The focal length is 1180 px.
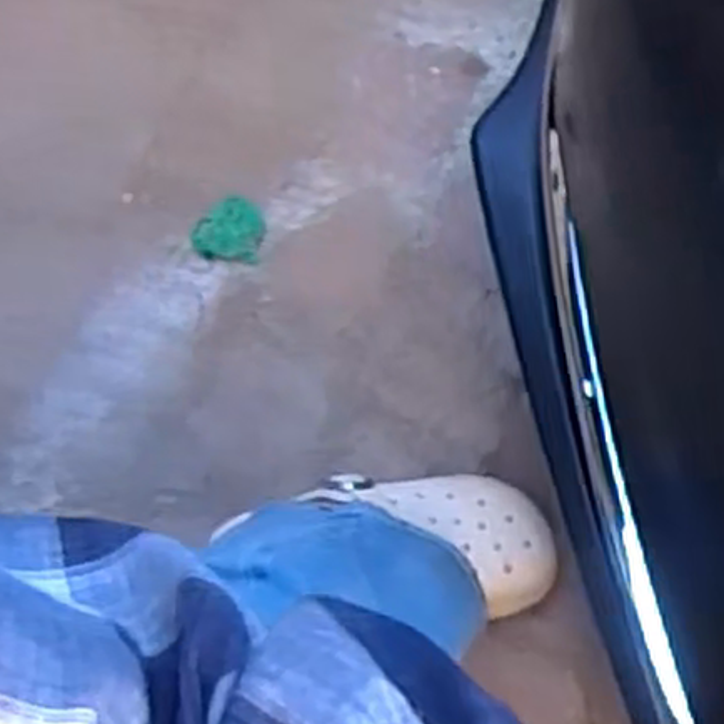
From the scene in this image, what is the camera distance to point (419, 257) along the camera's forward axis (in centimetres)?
100.4

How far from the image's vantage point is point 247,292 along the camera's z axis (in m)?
0.993

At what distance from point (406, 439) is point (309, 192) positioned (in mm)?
233

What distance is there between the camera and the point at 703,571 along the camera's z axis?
468 millimetres

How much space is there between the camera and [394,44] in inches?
42.38

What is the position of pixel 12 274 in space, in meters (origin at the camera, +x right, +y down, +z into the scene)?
(-0.302, -0.076, 0.997)

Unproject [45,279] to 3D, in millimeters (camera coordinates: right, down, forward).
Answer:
(-271, -71, 992)

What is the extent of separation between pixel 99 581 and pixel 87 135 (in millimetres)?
708

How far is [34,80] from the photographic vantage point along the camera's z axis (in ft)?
3.453

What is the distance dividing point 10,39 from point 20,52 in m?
0.019

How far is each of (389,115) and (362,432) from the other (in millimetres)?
291

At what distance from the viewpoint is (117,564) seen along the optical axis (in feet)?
1.321

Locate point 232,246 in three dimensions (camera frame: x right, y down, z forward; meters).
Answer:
(-0.111, -0.100, 0.996)

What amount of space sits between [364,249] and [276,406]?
0.156 metres

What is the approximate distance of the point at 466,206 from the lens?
100.9 centimetres

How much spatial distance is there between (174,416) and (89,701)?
2.156 ft

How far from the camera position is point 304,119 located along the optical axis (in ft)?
3.418

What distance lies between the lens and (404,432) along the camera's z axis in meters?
0.964
